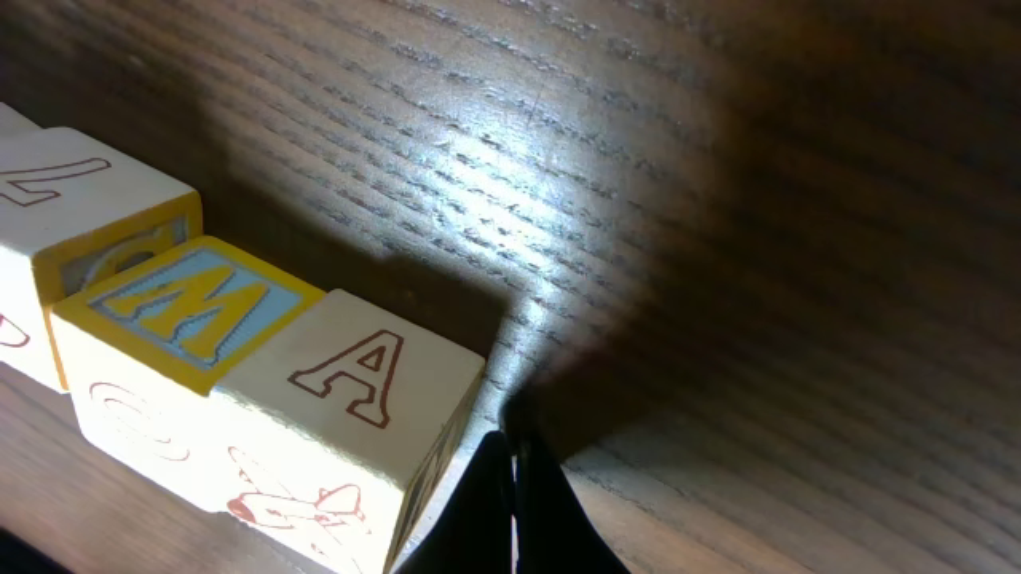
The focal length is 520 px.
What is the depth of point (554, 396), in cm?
8.8
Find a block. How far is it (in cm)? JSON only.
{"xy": [157, 329], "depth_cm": 7.7}
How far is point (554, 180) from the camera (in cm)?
7.0
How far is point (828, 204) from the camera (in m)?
0.06
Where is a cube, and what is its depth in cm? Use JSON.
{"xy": [342, 405], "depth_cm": 7.2}
